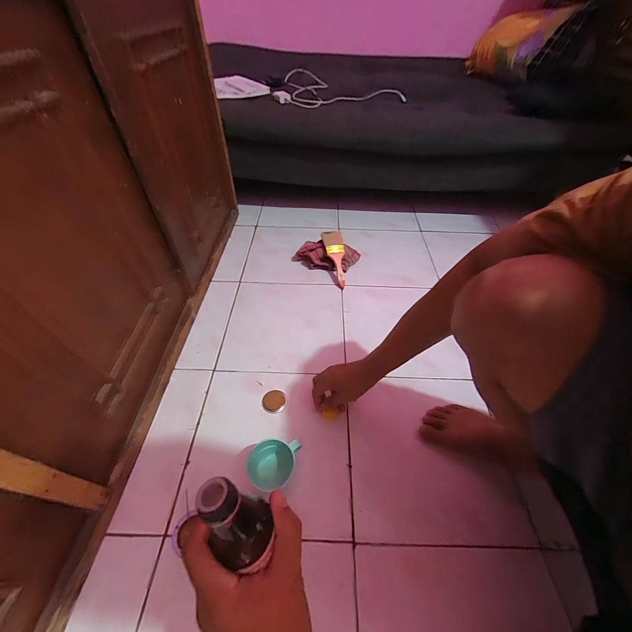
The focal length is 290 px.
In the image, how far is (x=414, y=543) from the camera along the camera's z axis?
456 millimetres

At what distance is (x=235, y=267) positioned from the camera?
3.027ft

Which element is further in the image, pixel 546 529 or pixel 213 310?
pixel 213 310

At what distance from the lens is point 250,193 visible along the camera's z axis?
3.702ft

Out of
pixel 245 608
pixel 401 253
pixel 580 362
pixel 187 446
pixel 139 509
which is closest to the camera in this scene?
pixel 245 608

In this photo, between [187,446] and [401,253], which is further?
[401,253]

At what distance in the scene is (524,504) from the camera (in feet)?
1.639

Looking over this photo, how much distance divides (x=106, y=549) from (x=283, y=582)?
0.409 m

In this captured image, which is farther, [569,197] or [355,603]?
[355,603]

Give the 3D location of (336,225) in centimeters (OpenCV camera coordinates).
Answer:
(7.7, -33.4, 105.3)

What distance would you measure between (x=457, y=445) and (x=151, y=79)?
2.939ft

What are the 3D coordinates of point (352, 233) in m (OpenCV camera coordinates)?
(0.131, -0.297, 1.025)

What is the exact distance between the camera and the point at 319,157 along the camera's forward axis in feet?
2.954

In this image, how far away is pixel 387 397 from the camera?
0.608m

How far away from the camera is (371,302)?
802mm

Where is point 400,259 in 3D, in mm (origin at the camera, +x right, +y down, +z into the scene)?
(272, -181, 917)

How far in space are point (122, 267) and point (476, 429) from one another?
720 millimetres

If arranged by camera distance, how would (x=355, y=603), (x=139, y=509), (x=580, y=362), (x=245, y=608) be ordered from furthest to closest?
(x=139, y=509), (x=355, y=603), (x=580, y=362), (x=245, y=608)

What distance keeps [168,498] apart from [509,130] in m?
1.382

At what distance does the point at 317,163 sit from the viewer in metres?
0.920

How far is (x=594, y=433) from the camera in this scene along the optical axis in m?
0.249

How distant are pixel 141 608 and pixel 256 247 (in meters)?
0.873

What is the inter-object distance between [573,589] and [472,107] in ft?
4.231
